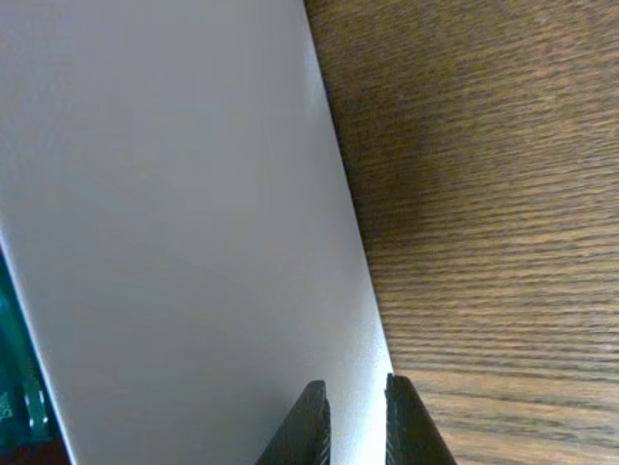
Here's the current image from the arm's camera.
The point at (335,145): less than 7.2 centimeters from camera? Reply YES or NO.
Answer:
NO
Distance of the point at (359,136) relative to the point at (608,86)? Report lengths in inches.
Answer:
Somewhere around 2.5 inches.
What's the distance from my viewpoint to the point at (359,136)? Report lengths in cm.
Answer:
Around 13.1 centimeters.
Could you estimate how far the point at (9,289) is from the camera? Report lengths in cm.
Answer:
The camera is 17.4 centimeters from the point at (9,289).
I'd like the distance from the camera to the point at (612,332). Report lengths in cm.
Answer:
It's about 10.6 centimeters away.
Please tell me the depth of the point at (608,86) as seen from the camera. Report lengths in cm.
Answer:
9.8 centimeters.
